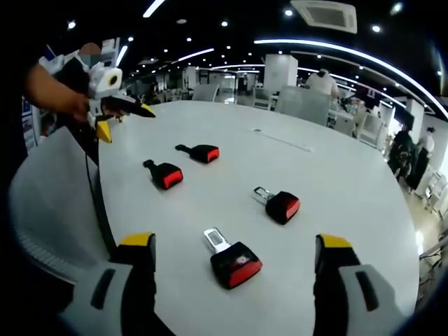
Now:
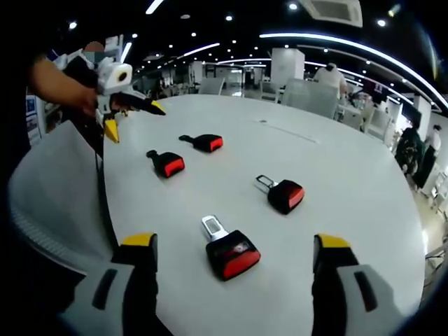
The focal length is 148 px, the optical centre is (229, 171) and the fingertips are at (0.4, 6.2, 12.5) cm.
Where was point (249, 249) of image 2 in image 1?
[252, 260]
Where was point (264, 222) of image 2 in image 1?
[263, 232]
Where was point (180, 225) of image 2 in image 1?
[181, 237]
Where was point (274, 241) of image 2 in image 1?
[273, 251]
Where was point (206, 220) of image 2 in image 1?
[209, 233]
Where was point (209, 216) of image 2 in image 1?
[211, 229]
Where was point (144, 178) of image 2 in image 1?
[142, 189]
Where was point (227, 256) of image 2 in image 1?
[232, 267]
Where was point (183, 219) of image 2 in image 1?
[183, 230]
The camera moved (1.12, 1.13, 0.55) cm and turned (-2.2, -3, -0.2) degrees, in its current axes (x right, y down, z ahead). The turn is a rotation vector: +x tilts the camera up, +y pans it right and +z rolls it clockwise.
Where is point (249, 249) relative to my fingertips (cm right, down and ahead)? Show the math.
Match in image 1: (252, 260)
Lens distortion: too large to triangulate
Depth by eye ≈ 13.5 cm
Right of the camera ≈ 2.1 cm
Down from the camera ≈ 7.9 cm
Offset = (right, down, depth) − fingertips = (2.1, 7.9, 13.5) − (0.4, 6.2, 12.5) = (1.7, 1.7, 1.0) cm
Is that point where the fingertips would close? maybe
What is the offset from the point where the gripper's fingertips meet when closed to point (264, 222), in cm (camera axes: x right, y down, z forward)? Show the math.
Match in image 1: (263, 232)
Lens distortion: small
Corrected for the turn = (263, 232) rotated by (2.2, 3, 0.2) degrees = (270, 226)
Disparity in x = 270 − 264 = 6 px, too small to triangulate
Depth by eye ≈ 19.9 cm
Right of the camera ≈ 5.1 cm
Down from the camera ≈ 7.2 cm
Offset = (right, down, depth) − fingertips = (5.1, 7.2, 19.9) − (0.4, 6.2, 12.5) = (4.7, 1.0, 7.4) cm
Is that point where the fingertips would close? no
